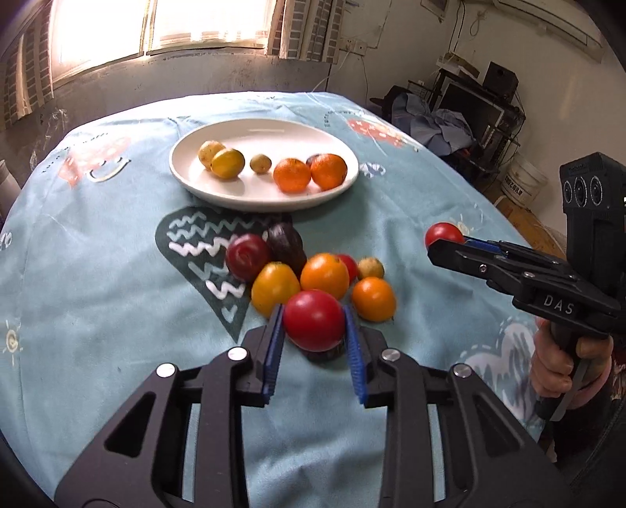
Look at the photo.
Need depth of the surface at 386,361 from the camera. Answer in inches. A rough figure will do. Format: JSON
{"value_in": 3}
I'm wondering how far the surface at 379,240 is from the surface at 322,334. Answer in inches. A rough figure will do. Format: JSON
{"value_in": 7}
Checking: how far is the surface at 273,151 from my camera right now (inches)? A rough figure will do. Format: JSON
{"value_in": 13}
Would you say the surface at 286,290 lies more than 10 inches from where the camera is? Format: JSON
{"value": false}
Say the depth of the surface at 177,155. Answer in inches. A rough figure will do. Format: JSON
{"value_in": 10}
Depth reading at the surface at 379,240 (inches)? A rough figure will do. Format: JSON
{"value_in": 10}
